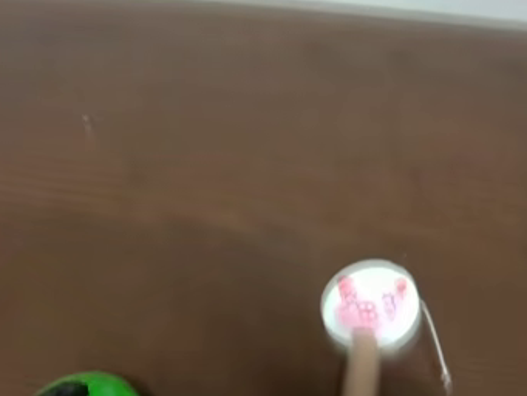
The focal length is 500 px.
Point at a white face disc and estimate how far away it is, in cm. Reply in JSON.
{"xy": [370, 300], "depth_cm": 25.3}
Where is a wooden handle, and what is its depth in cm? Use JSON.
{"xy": [359, 392], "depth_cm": 22.0}
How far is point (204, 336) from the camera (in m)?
0.254
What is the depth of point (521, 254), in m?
0.311
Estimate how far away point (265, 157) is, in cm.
35.9
